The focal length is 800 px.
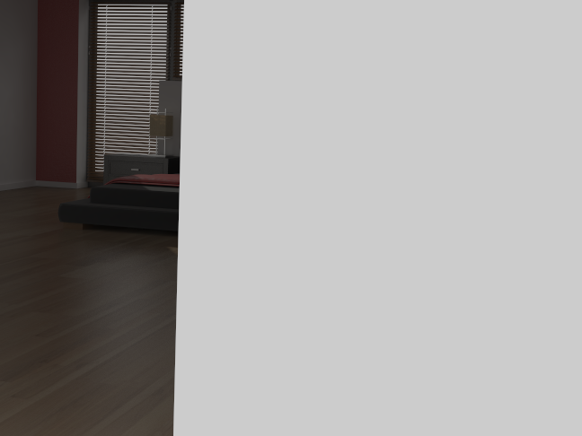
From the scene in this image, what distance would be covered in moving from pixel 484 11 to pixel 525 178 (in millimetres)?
291

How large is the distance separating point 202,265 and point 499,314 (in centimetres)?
55

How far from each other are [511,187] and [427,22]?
0.31 m

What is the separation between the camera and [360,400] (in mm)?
1454

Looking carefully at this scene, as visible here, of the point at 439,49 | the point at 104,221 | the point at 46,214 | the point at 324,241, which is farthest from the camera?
the point at 46,214

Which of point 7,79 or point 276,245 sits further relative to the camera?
point 7,79

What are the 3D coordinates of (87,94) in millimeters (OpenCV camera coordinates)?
(-2253, -1371, 8834)

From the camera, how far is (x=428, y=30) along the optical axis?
4.40 feet

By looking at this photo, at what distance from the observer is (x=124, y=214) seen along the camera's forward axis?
581 cm

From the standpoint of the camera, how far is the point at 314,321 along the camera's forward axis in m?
1.46

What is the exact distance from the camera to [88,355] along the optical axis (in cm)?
301

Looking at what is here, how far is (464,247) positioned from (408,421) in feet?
1.08

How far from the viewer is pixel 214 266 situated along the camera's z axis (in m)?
1.50

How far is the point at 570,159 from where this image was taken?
4.28 feet

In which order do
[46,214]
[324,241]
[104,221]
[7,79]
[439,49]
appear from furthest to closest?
[7,79] → [46,214] → [104,221] → [324,241] → [439,49]

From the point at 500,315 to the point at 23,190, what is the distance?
7.72m

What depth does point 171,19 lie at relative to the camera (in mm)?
8464

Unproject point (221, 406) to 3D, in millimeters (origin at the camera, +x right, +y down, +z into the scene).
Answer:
(-131, 356, 1531)

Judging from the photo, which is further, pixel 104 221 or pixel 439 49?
pixel 104 221

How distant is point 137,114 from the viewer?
28.4ft

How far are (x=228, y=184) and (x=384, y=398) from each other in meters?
0.48

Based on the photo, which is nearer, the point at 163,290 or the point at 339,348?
the point at 339,348

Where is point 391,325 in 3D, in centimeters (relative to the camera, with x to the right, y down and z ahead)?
(18, 19, 142)
